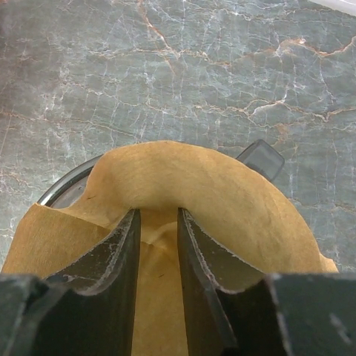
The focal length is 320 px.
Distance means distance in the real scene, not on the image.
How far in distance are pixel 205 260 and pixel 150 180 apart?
0.168 feet

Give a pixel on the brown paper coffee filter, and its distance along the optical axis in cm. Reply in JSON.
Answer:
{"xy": [234, 201], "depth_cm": 13.0}

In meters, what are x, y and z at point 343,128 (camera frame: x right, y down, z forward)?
(0.168, -0.051, 0.332)

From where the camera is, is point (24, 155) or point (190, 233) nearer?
point (190, 233)

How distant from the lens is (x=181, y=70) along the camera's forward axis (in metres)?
0.325

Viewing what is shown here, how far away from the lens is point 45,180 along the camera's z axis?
315 millimetres

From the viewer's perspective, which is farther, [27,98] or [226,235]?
[27,98]

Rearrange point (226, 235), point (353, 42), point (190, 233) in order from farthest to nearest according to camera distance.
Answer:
1. point (353, 42)
2. point (226, 235)
3. point (190, 233)

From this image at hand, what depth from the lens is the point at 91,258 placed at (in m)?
0.087

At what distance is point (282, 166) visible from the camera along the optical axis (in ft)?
1.061

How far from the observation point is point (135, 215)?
0.430ft

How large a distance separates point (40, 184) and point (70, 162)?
0.124 feet

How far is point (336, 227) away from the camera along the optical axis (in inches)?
12.91

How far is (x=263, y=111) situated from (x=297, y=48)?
75 millimetres

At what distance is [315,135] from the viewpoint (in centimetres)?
33.0

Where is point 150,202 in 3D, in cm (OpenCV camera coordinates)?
(-1.2, 1.0, 13.4)

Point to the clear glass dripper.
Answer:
(64, 184)

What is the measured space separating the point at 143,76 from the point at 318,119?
18.3 centimetres

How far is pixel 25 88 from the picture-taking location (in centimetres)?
31.7
